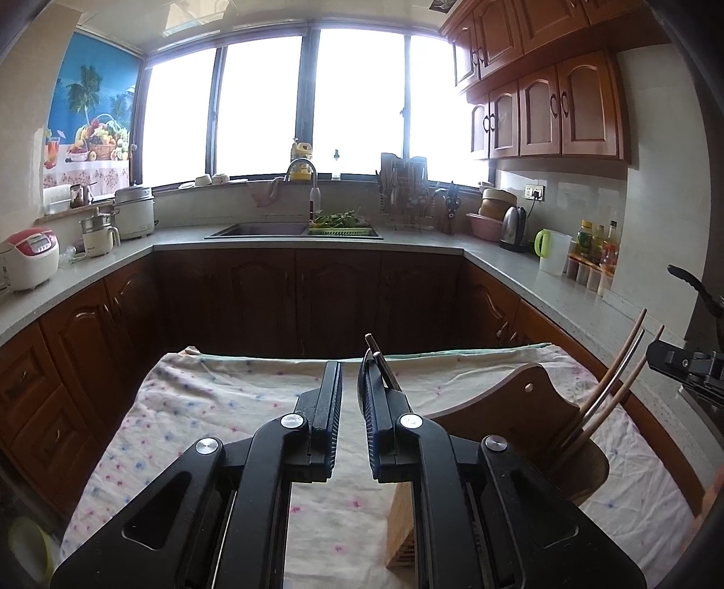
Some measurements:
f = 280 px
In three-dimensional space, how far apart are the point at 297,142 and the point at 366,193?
1.8 feet.
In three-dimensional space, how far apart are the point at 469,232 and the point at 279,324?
3.9 feet.
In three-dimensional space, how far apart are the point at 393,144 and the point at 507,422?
6.0 feet.
